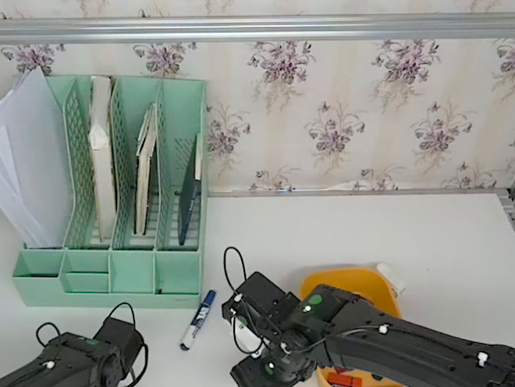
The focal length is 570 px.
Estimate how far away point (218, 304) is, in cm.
105.3
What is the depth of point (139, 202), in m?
1.09
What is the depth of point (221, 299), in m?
1.06
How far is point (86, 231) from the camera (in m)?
1.15
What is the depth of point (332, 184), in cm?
126.5
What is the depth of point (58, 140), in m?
1.04
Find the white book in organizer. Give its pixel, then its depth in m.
(102, 131), 0.945 m
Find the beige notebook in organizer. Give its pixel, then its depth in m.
(148, 134), 1.030 m
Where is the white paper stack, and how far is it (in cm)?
(19, 152), 97.1 cm
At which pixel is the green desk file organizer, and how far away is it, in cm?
(134, 238), 115.0 cm
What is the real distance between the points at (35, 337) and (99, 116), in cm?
43.2
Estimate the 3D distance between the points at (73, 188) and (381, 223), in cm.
64.8
